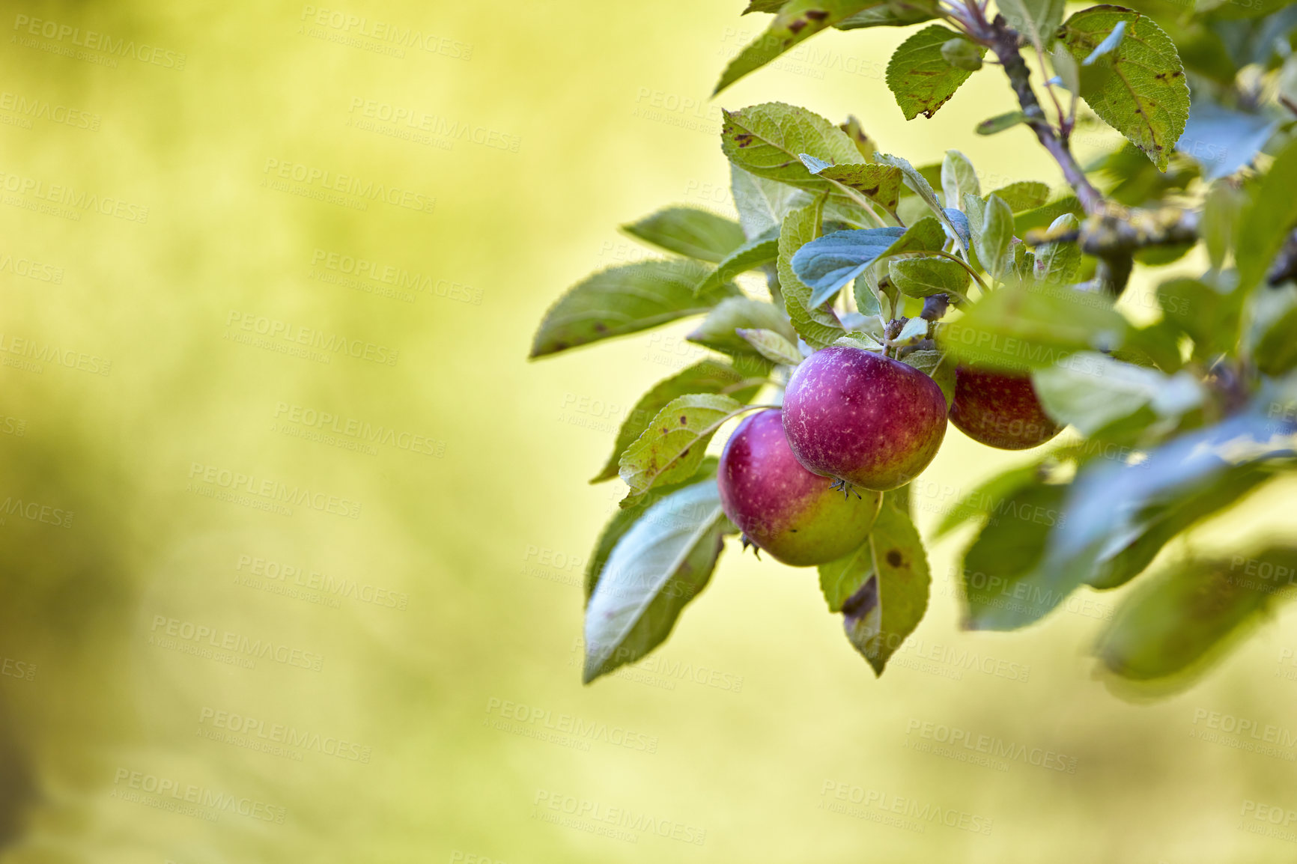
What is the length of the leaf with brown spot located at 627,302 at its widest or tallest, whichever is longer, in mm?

roughly 94 mm

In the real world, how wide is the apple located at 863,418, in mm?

roughly 61 mm

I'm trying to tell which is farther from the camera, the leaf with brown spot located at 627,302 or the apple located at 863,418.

the leaf with brown spot

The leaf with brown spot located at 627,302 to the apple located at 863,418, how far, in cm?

roughly 16.8 cm

